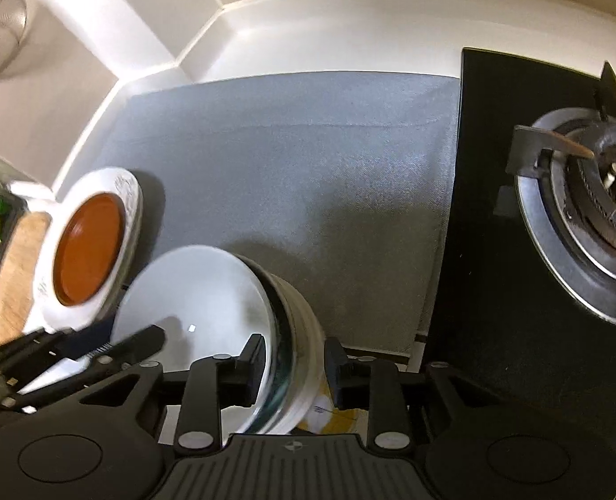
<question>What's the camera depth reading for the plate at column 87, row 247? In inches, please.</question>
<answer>13.9 in</answer>
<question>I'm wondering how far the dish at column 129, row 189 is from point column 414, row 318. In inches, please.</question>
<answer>12.8 in</answer>
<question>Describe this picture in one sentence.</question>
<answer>A black gripper is over a kitchen counter with a grey surface, near several round dishes on the left and a black gas stove on the right.</answer>
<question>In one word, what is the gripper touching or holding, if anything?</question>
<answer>Dishes</answer>
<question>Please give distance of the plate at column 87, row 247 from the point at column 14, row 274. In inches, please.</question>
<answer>11.8 in</answer>
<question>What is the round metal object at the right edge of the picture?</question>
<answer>A gas stove burner</answer>
